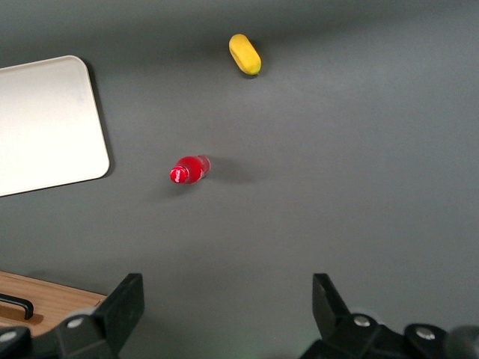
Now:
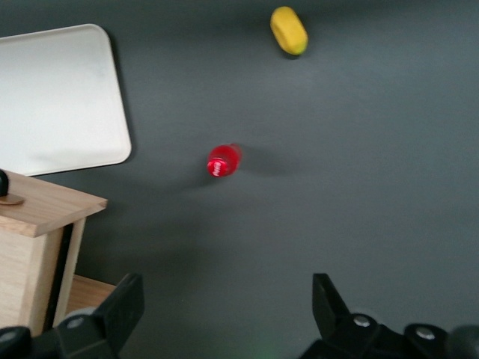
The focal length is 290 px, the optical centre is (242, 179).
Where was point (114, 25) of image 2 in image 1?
[92, 56]
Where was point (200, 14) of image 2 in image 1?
[167, 43]
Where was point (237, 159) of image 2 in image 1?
[202, 168]
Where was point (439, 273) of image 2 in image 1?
[400, 267]
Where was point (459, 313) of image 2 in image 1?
[422, 305]
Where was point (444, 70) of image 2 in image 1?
[386, 83]
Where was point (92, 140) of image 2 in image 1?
[73, 158]
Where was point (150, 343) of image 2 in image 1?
[132, 349]
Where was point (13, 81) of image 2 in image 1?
[1, 107]
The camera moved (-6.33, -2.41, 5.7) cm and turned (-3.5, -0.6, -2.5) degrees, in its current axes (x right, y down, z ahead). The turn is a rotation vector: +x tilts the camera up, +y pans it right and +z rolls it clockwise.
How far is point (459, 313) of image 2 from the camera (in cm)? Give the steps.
In image 1: (422, 305)
Lens distortion: small
Corrected for the turn = (422, 305) rotated by (3.5, 0.6, 2.5) degrees = (416, 293)
Parallax in x = 416 − 459 = -43 px
Pixels from centre = 416 − 242 = 174 px
Depth = (focal length × move right − pixels from centre × move ahead) / parallax = (290 × (-6.33) − 174 × 5.7) / (-43) = (-1835.7 − 991.8) / (-43) = -2827.5 / (-43) = 65.8 cm
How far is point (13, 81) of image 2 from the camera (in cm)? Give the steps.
In image 1: (1, 107)
Lens distortion: small
Corrected for the turn = (1, 107) rotated by (3.5, 0.6, 2.5) degrees = (6, 78)
Parallax in x = 6 − 13 = -7 px, too small to triangulate
Depth ≈ 56.7 cm
